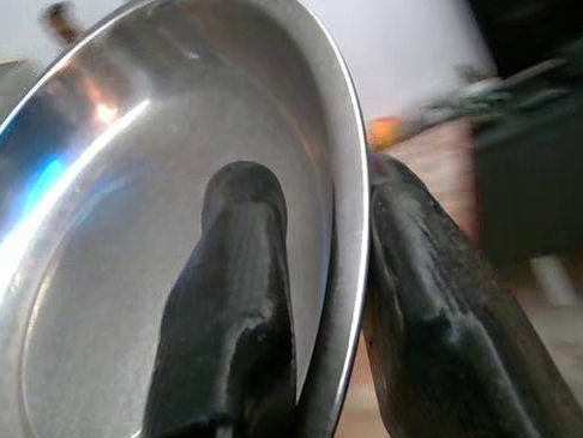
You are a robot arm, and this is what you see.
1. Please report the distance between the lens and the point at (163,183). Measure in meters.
0.166 m.
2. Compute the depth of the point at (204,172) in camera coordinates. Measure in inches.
6.0 in, roughly.
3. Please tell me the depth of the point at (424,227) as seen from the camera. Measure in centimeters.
Maybe 7.0 cm.
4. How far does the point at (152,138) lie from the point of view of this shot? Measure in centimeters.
Somewhere near 17.7 cm.
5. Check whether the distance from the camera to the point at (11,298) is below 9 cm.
No
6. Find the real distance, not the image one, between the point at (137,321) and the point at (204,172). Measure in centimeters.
Around 5.0 cm, point to point.
